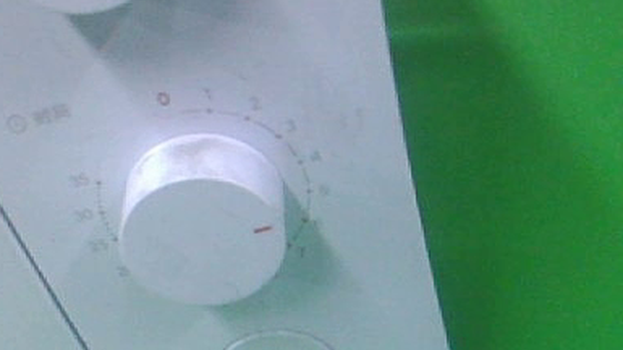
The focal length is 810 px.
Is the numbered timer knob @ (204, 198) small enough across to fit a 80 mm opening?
yes

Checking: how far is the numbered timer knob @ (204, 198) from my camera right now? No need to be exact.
approximately 164 mm

